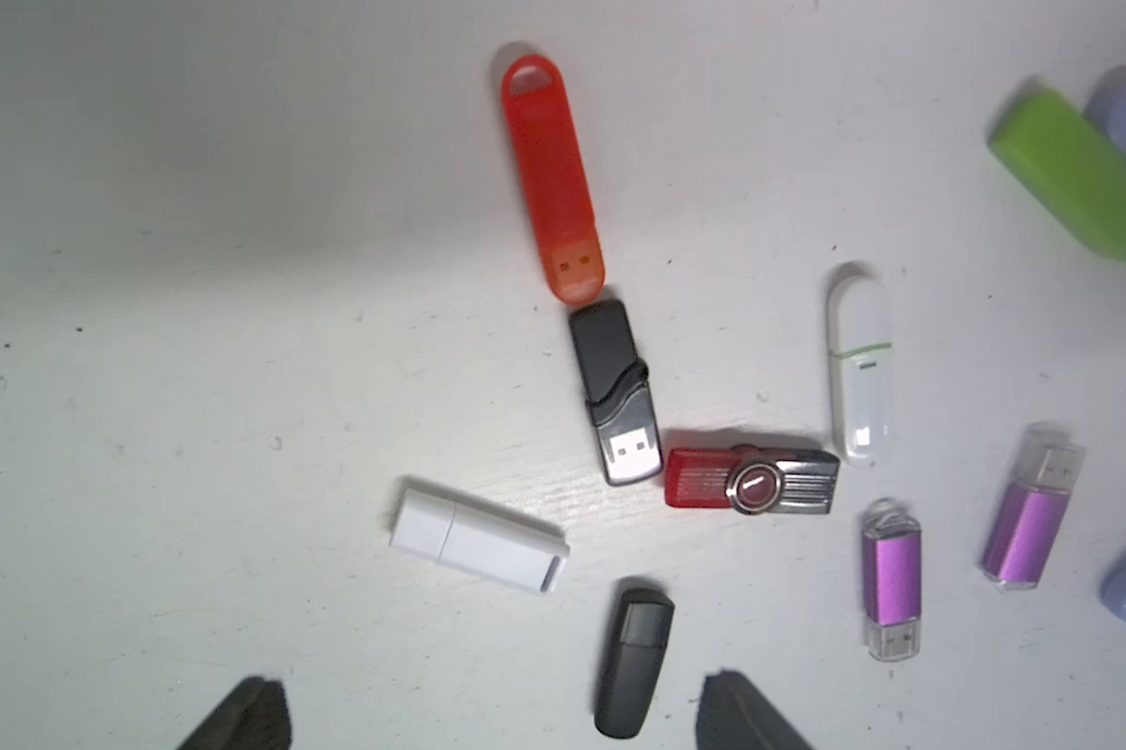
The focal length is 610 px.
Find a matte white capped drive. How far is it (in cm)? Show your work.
Position in the image: (475, 539)
Opposite edges: (398, 517), (563, 567)
Span in pixels = √((563 - 398)² + (567 - 517)²) = 172 px
True span ≈ 5.5 cm
Distance from the camera = focal length · true span / span in pixels = 610 · 5.5 / 172 = 19.5 cm
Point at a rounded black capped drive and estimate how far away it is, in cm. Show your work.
Position in the image: (634, 658)
Opposite edges: (615, 738), (648, 583)
Span in pixels = √((648 - 615)² + (738 - 583)²) = 158 px
True span ≈ 5.4 cm
Distance from the camera = focal length · true span / span in pixels = 610 · 5.4 / 158 = 20.8 cm
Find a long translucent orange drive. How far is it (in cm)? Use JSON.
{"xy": [549, 173], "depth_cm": 16.6}
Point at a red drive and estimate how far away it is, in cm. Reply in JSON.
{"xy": [753, 480], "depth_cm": 18.8}
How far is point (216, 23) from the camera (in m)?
0.159
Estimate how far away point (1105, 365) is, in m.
0.196
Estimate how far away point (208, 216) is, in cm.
17.0
